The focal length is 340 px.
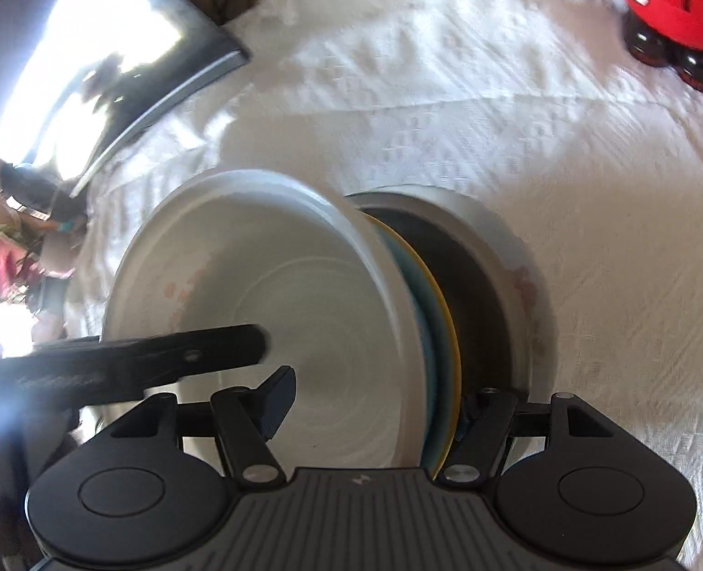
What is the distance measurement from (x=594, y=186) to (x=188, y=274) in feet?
0.717

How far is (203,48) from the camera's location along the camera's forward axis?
0.743ft

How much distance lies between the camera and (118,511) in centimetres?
3.7

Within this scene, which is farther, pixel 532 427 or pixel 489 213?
pixel 489 213

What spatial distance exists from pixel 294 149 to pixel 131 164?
11.81 inches

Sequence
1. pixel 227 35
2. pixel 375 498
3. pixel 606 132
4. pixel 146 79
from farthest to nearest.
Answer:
pixel 146 79, pixel 227 35, pixel 606 132, pixel 375 498

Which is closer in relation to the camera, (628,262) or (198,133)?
(628,262)

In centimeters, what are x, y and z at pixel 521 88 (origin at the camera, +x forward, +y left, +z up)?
(18.3, -11.5, 13.6)

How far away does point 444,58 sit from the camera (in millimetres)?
206

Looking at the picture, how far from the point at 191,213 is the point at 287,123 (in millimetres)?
186

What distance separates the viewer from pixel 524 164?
183 millimetres

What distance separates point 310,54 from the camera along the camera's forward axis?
0.246m

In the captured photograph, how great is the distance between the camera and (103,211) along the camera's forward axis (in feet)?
1.523

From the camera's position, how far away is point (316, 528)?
42mm

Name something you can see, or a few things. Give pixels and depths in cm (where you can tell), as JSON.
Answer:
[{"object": "steel bowl", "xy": [495, 240]}, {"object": "dark shiny screen", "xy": [106, 76], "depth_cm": 26.2}, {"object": "plate", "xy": [442, 314]}, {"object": "white bowl", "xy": [266, 282], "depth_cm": 14.1}]

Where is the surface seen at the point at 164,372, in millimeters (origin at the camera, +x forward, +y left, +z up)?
(105, 67, -30)

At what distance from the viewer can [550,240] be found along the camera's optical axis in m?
0.169

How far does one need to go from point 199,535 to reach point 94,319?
2.122 ft
